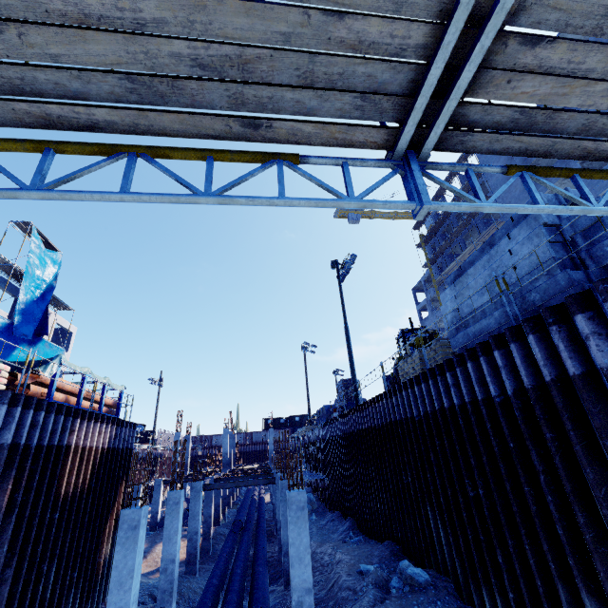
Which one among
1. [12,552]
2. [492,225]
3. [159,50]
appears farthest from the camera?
[492,225]

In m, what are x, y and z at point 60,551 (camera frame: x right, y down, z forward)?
(-7.98, 8.10, 9.95)

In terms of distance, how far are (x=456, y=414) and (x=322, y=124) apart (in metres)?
8.69

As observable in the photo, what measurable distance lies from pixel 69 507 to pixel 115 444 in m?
3.30

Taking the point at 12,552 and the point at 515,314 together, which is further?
the point at 12,552

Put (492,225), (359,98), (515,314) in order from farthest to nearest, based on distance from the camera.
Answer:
1. (492,225)
2. (515,314)
3. (359,98)

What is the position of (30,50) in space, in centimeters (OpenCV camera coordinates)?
(-145, -135, 162)

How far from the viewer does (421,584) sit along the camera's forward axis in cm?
849

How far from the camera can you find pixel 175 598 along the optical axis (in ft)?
40.6

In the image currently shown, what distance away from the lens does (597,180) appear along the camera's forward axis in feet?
86.4

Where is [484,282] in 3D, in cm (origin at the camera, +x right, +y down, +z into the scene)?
(478, -57, 808)

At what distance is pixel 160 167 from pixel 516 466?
26.6 feet

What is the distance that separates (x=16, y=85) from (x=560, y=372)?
7.71 metres

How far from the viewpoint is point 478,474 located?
7.46 m

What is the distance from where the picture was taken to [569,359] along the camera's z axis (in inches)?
204

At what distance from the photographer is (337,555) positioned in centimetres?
1291

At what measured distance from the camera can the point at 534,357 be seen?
6016 millimetres

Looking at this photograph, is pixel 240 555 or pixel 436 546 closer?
pixel 436 546

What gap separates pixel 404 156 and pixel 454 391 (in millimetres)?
7706

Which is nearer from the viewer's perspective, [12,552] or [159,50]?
[159,50]

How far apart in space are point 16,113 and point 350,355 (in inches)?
789

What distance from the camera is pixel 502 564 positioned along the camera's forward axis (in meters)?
6.75

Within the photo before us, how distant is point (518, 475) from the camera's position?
645 centimetres
